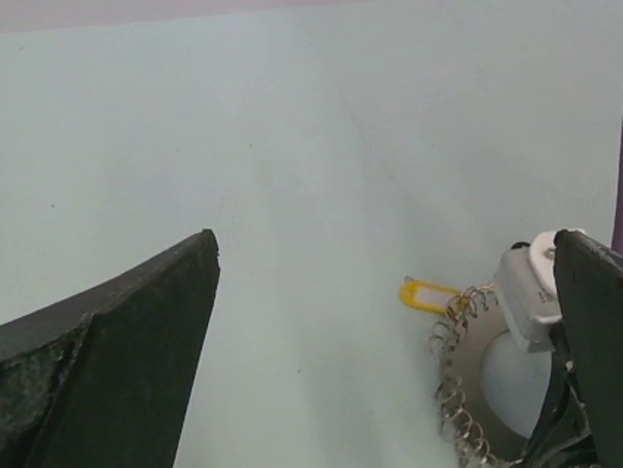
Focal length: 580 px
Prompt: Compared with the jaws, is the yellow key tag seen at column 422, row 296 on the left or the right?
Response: right

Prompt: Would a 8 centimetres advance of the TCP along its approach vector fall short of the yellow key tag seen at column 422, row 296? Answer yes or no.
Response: yes

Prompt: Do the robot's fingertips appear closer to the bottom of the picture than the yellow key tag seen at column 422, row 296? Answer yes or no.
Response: no

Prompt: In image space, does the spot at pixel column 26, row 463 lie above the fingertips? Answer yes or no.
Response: no

